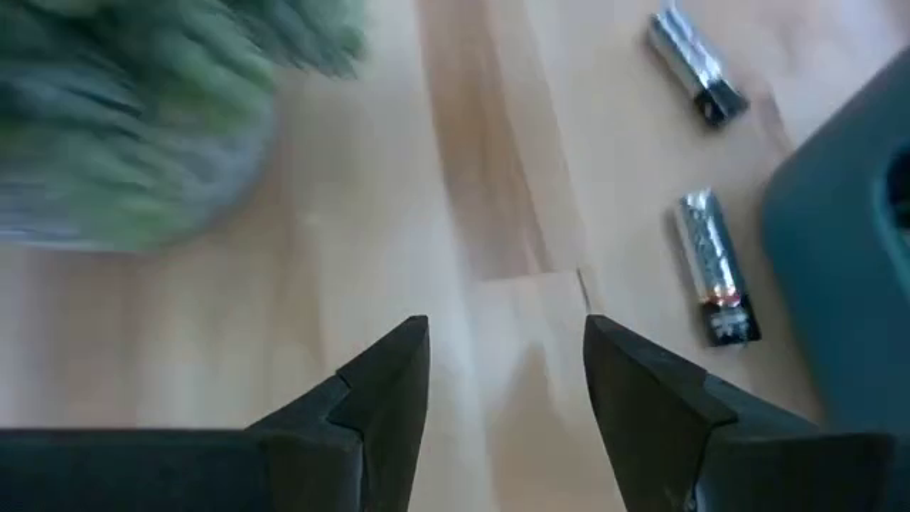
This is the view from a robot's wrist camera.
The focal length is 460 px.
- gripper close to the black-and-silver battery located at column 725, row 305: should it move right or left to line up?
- Right
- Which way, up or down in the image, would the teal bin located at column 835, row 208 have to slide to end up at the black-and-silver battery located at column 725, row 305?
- Down
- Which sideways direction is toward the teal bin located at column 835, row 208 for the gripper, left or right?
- Right
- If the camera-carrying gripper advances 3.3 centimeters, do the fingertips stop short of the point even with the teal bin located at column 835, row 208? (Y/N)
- N
